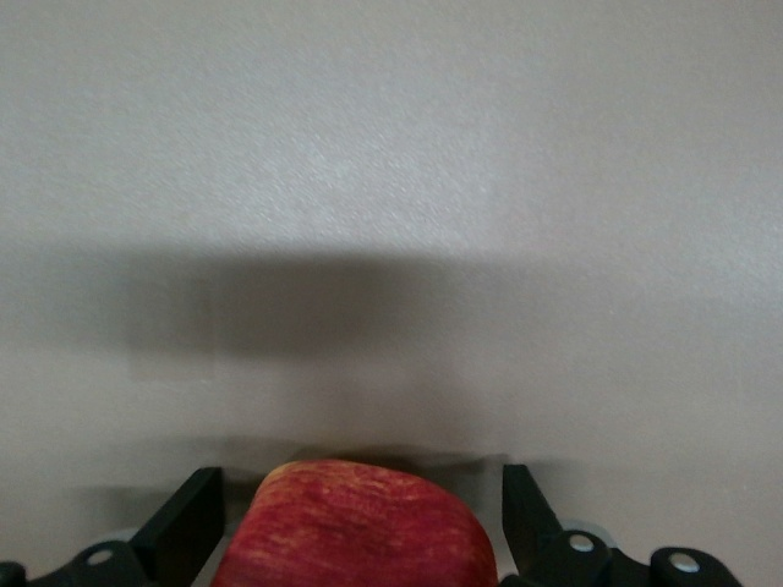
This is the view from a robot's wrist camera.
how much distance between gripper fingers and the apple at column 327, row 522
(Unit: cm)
4.9cm
